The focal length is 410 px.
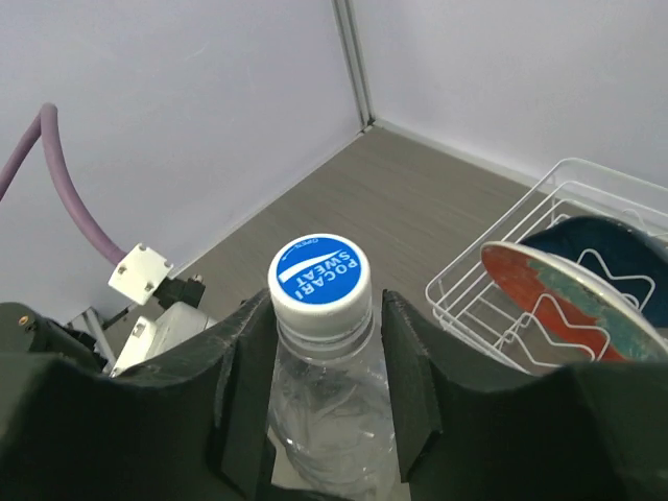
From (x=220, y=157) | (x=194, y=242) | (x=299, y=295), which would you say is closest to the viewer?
(x=299, y=295)

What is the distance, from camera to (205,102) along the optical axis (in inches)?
28.67

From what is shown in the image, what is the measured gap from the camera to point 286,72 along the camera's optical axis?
80.2 centimetres

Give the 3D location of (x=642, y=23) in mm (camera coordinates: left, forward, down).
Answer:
(-353, 467, -261)

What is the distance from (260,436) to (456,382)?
7.6 centimetres

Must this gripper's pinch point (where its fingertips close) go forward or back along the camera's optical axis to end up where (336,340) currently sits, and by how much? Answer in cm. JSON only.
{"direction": "back", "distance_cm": 3.1}

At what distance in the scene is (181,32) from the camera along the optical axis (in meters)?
0.65

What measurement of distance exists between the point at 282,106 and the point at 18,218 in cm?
49.8

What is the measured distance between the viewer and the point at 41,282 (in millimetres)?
695

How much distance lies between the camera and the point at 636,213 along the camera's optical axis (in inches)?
23.11

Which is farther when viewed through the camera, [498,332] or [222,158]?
[222,158]

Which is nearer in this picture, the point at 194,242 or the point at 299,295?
the point at 299,295

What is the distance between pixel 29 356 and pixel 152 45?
2.402 ft

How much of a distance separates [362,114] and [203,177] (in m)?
0.41

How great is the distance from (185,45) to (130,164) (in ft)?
0.71

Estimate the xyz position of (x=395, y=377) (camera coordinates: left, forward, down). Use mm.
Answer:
(-17, 120, 37)

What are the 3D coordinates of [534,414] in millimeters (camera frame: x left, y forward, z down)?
(-22, 44, 18)

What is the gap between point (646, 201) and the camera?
1.899 feet

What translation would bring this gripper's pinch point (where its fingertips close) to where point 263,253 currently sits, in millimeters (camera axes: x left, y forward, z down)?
(130, 608, -12)

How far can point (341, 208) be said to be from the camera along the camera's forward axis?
0.78 metres

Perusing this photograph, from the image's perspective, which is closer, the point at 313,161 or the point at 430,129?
the point at 430,129

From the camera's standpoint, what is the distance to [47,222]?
0.66 m

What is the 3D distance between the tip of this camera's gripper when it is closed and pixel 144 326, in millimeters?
76

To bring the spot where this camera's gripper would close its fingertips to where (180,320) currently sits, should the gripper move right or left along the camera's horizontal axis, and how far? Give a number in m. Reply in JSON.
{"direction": "left", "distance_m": 0.059}

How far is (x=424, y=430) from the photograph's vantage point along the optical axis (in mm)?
82

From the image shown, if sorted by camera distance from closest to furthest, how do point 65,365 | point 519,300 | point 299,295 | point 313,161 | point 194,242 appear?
point 65,365
point 299,295
point 519,300
point 194,242
point 313,161

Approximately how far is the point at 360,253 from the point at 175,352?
0.184ft
